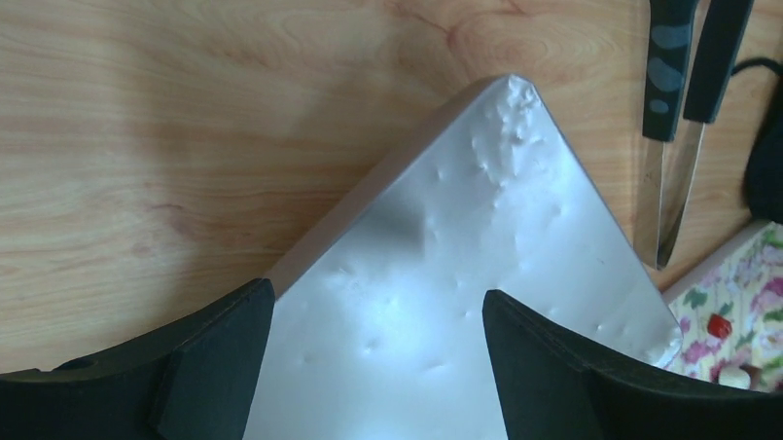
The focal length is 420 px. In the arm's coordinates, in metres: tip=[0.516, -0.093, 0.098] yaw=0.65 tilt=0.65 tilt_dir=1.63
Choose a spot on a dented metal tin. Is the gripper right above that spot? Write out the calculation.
Dented metal tin: pixel (475, 216)
Spot straight below the gripper: (359, 271)
Offset right in the image ~ 0.049 m
Offset up in the image ~ 0.018 m
Image right, in the arm's axes = (cos(yaw), sin(yaw)) = (cos(0.65), sin(0.65)) = (0.796, 0.605)
Image up, in the arm's axes = (-sin(yaw), cos(yaw)) = (-0.605, 0.796)
Move = offset right * image right + offset up * image up = 0.049 * (0.796, 0.605) + 0.018 * (-0.605, 0.796) = (0.028, 0.044) m
Target = tip + move = (0.516, -0.093) + (0.028, 0.044) = (0.544, -0.049) m
Distance to move = sqrt(0.028**2 + 0.044**2) = 0.052 m
Lined up (within 0.02 m)? 0.052 >= 0.02, so no
